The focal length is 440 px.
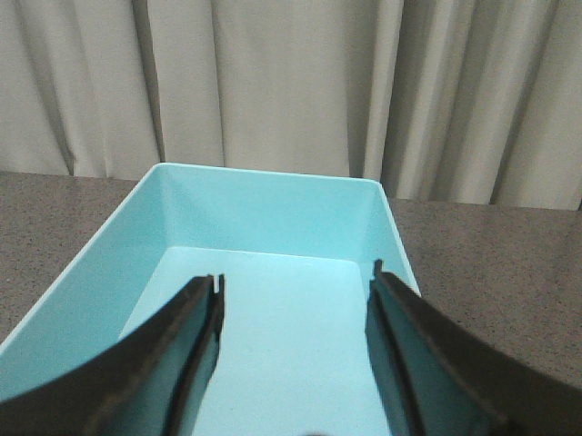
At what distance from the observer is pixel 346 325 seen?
16.39 inches

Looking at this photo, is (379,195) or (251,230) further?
(251,230)

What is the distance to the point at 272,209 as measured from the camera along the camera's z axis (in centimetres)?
48.6

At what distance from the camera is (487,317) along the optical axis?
44.4cm

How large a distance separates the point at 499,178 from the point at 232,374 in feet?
1.756

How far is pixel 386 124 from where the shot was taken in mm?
651

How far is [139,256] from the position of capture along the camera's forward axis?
0.425 meters

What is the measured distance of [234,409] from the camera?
1.079 feet

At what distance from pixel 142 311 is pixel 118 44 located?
1.138 ft

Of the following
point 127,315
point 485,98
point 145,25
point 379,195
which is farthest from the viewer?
point 485,98

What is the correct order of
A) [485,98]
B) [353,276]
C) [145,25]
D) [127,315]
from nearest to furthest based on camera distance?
[127,315]
[353,276]
[145,25]
[485,98]

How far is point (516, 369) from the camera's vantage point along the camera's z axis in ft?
0.236

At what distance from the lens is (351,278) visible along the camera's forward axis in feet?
1.581

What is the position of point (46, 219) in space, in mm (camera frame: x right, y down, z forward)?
(-303, 27, 556)

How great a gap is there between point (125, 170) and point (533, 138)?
0.602 metres

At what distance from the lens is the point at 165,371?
0.080m

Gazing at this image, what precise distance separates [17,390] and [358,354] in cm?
25.2

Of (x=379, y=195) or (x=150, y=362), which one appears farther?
(x=379, y=195)

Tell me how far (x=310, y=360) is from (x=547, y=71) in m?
0.522

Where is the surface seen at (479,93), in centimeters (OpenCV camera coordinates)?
(26.4, -14.7, 63.1)

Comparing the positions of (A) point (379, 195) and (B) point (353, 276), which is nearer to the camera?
(A) point (379, 195)

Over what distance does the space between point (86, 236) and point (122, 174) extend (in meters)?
0.164

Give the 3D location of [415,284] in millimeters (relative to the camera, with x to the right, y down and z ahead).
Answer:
(88, 62, 319)
